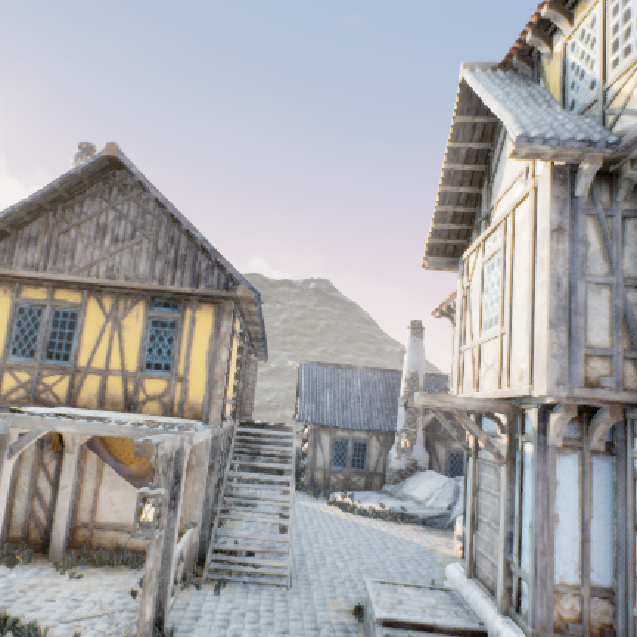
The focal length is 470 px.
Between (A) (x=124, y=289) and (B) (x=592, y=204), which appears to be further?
(A) (x=124, y=289)

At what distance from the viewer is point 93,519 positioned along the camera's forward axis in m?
9.68

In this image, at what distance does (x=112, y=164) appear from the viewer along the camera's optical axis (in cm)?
1070

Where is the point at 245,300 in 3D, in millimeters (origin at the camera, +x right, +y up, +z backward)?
(-1654, 383, -10388)

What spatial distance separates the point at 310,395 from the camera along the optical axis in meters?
22.4

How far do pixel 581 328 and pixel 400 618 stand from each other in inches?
184

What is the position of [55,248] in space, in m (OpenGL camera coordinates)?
(-6.00, 1.57, -10.43)

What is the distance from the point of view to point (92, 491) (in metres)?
9.81

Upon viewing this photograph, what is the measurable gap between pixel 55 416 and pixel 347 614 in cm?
625

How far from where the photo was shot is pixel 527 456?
21.7 feet

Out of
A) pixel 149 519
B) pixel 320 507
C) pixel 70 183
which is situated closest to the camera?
pixel 149 519

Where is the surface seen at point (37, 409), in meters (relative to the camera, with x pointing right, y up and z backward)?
(-5.04, -1.63, -8.06)

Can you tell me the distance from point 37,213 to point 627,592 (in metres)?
12.5

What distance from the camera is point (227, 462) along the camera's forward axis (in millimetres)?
12026

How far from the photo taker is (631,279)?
6099mm

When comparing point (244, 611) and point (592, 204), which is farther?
point (244, 611)

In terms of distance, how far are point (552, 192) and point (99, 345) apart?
921 cm

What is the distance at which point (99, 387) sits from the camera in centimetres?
1022

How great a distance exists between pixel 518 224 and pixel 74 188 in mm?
9265

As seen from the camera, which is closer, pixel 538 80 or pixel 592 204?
pixel 592 204

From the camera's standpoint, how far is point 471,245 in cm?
1036

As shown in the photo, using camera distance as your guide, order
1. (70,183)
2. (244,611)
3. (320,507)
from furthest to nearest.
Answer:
1. (320,507)
2. (70,183)
3. (244,611)

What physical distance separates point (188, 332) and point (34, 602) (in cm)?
575
